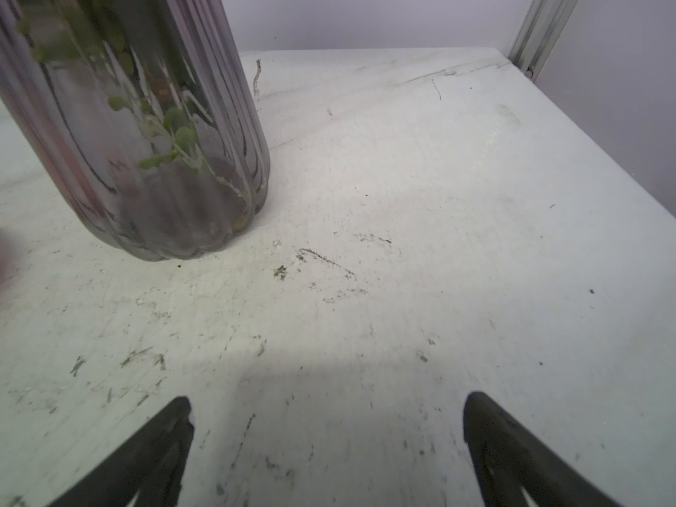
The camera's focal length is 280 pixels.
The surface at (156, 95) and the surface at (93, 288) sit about 10.3 cm from each other.
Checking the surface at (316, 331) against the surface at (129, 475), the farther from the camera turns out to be the surface at (316, 331).
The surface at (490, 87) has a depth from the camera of 29.2 cm.
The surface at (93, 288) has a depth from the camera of 14.0 cm.
